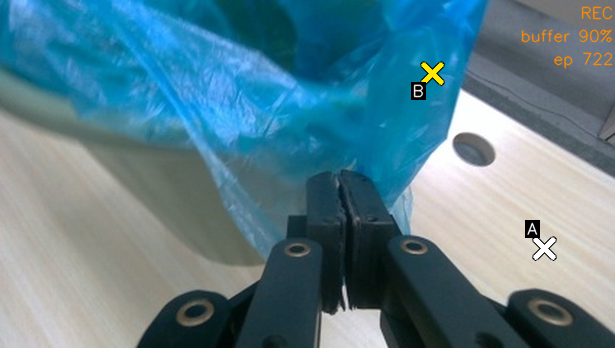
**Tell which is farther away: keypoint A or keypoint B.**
keypoint A

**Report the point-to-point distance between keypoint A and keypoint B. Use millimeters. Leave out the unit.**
294

